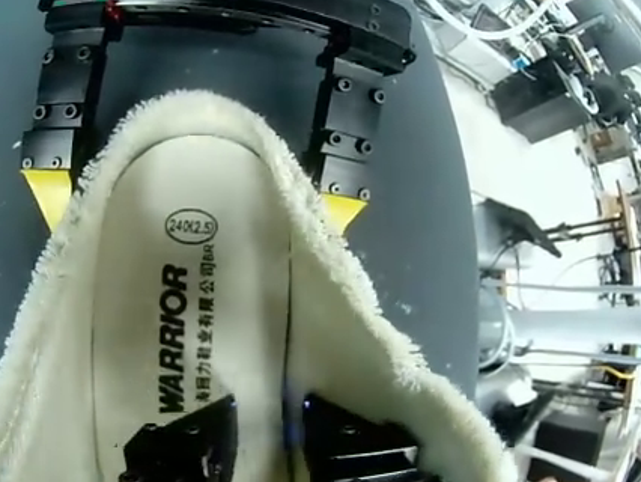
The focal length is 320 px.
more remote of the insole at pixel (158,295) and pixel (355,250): Pixel (355,250).
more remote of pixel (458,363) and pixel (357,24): Pixel (458,363).
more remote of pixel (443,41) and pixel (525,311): Pixel (443,41).
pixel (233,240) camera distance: 4 inches.
